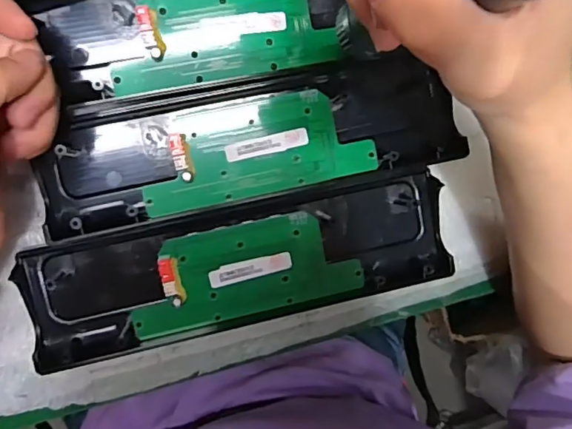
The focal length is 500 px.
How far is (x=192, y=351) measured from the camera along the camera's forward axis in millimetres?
312

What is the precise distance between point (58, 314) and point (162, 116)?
0.129 m

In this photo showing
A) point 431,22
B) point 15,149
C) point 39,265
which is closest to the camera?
point 431,22

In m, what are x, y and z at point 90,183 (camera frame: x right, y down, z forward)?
(-0.112, -0.018, 0.290)

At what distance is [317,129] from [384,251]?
0.089 meters

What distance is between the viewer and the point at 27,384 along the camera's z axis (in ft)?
0.977

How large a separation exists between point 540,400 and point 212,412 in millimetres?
227

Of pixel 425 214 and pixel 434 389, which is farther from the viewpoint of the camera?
pixel 434 389

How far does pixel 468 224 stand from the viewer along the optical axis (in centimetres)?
33.1

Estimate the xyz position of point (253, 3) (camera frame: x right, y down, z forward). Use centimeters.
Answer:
(-1.9, -12.0, 28.5)

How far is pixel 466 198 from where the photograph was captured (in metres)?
0.326

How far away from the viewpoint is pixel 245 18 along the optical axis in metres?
0.287

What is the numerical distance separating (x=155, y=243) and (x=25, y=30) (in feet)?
0.416

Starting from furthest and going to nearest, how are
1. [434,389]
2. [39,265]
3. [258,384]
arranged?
[434,389] > [258,384] > [39,265]

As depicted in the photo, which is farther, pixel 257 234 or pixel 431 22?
pixel 257 234

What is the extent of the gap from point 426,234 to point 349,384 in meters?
0.158

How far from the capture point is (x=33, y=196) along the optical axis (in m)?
0.290

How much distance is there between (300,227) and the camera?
0.983 ft

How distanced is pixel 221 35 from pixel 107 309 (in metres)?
0.170

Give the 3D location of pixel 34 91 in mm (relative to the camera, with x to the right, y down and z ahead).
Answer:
(-114, -56, 229)

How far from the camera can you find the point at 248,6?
285 millimetres

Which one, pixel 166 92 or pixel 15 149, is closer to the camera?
pixel 15 149

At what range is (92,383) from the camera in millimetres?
302
